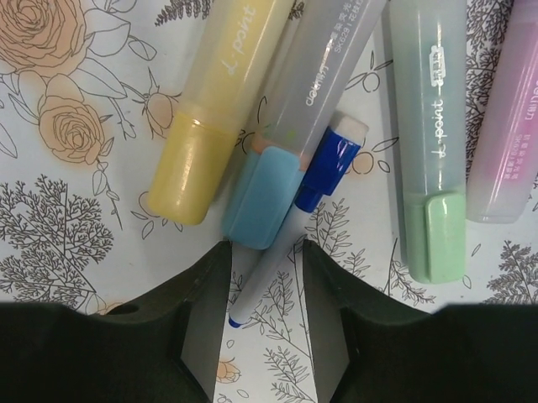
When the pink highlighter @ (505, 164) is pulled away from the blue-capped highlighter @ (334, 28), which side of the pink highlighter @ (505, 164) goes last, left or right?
left
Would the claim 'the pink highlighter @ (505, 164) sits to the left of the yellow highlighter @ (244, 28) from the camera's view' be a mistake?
yes
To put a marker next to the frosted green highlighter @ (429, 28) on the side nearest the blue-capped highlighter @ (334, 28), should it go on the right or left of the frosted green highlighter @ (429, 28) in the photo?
left
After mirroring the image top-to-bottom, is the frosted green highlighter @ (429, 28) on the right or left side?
right
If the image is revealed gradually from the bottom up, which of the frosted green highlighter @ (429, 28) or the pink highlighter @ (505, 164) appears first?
the pink highlighter
